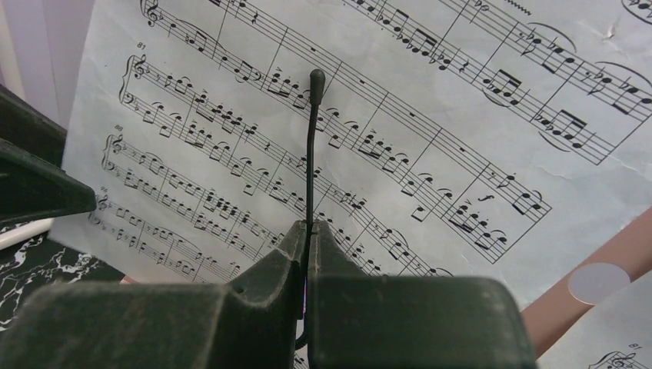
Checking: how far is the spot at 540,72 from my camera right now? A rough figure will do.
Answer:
119 mm
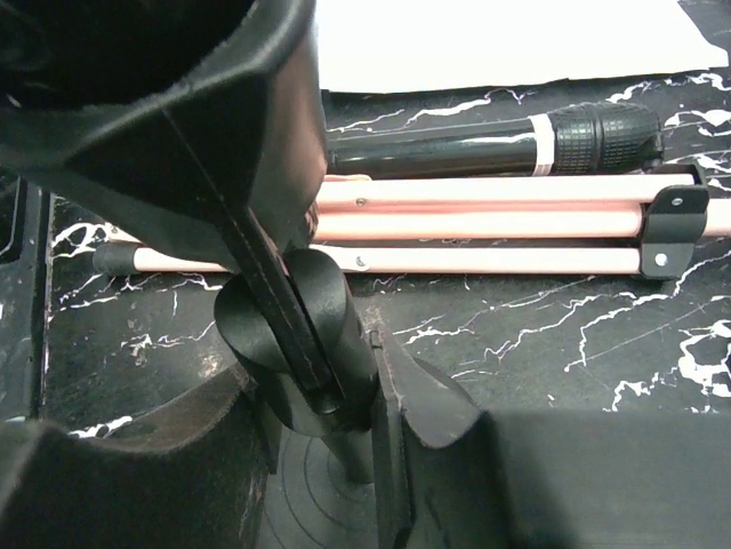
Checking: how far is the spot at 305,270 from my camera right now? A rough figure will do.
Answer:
94 mm
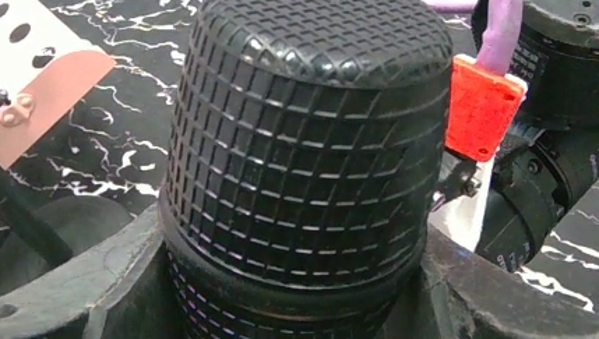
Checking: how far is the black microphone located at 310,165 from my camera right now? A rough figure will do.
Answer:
78 mm
